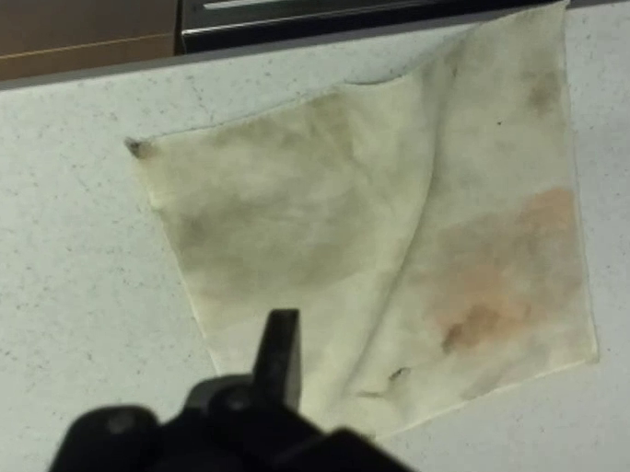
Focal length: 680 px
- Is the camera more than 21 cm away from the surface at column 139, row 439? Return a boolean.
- false
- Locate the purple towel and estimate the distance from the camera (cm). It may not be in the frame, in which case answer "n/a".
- n/a
